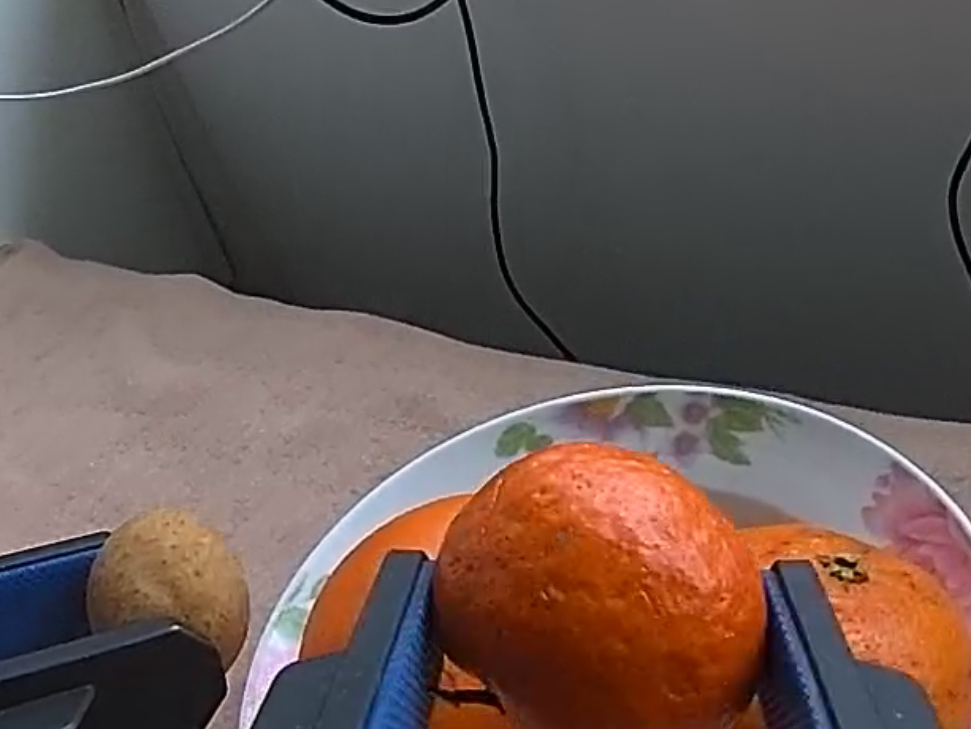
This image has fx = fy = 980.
**Tell me: the big orange at (594, 590) or the floral white ceramic bowl, which is nearer the camera? Tell me briefly.**
The big orange is in front.

**width of the big orange at (594, 590)? Tell me briefly.**
Best guess: 38mm.

**Q: distance between the big orange at (594, 590) and the floral white ceramic bowl at (780, 460)? Tell me briefly.**
roughly 159mm

